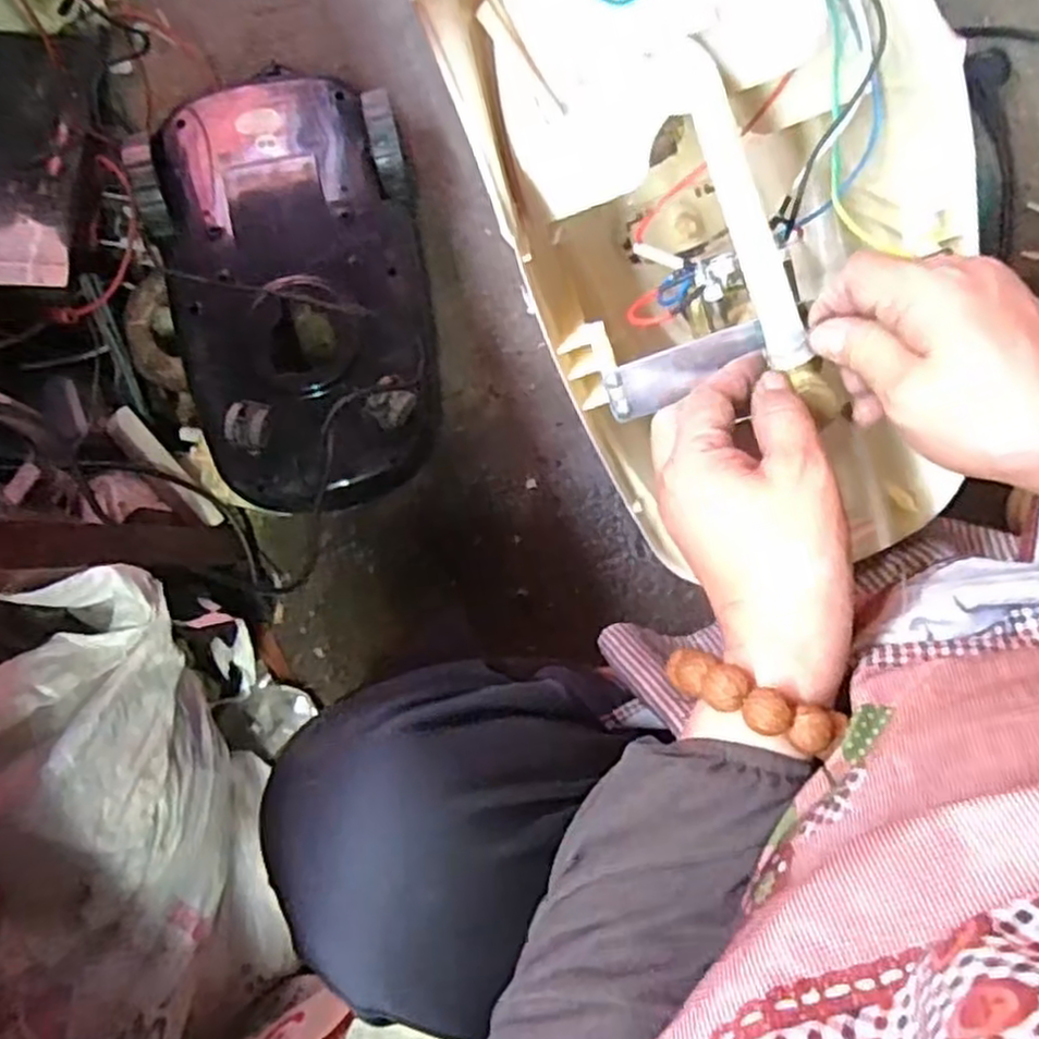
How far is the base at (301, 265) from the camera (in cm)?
73.9
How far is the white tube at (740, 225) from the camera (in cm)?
37.2
